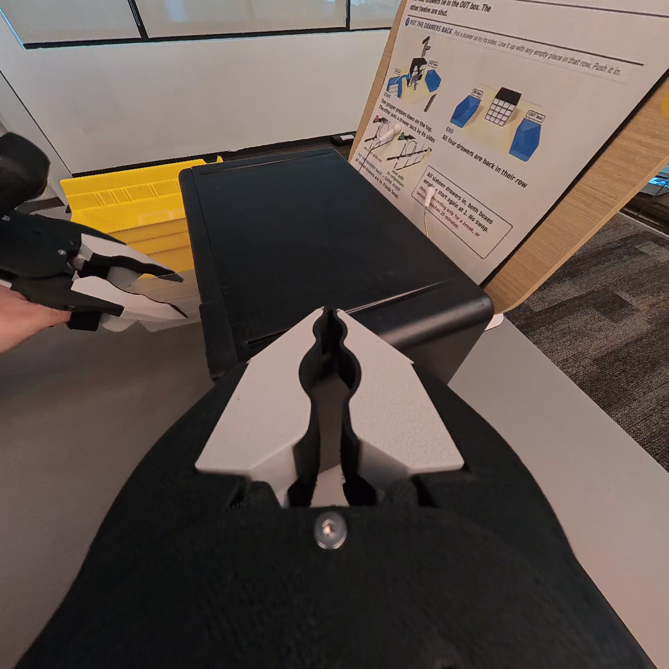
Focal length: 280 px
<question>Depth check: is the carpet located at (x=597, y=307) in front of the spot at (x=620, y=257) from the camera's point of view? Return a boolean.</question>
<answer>True</answer>
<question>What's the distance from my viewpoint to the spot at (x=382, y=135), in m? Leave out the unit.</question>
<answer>0.359</answer>
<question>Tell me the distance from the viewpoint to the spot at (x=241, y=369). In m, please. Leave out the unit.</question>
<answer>0.093</answer>
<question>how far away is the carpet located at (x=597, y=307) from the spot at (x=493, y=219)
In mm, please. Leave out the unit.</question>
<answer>1686</answer>
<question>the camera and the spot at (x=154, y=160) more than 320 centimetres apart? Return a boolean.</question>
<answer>False</answer>
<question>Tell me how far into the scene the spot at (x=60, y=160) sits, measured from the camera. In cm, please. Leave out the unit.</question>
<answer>214.5</answer>
